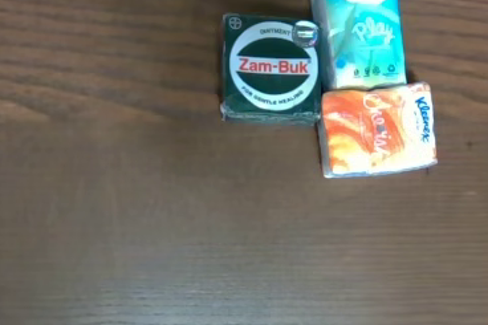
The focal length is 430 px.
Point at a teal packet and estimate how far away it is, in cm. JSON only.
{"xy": [357, 35], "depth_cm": 26.7}
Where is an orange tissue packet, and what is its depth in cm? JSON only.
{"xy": [377, 126], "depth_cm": 27.2}
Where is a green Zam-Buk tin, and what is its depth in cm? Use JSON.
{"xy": [271, 70], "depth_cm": 27.0}
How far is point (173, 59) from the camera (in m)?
0.29
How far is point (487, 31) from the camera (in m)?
0.31
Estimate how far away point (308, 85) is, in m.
0.27
